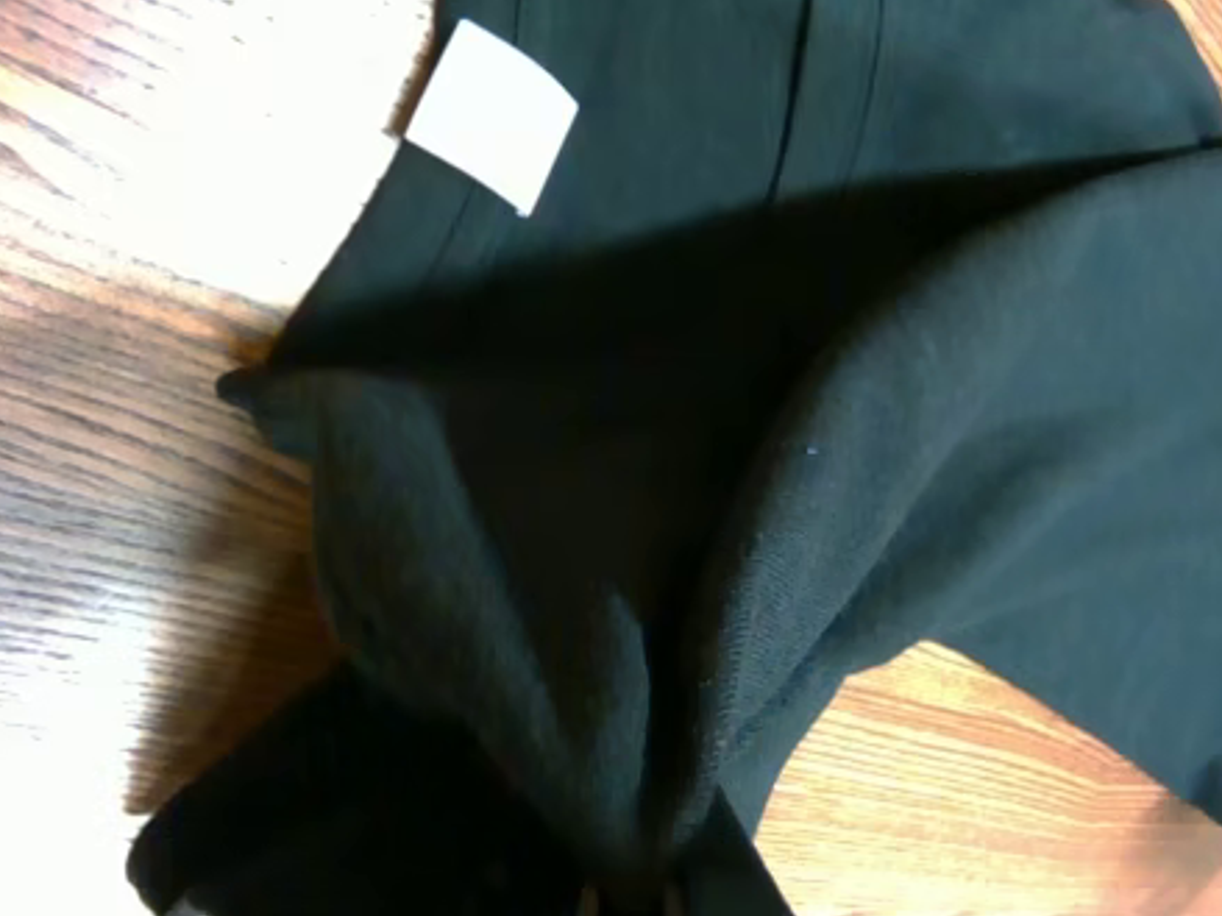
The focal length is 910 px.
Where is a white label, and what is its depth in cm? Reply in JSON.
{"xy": [496, 109], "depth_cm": 18.9}
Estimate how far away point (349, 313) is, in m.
0.19
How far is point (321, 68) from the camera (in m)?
0.17
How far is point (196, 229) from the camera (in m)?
0.17
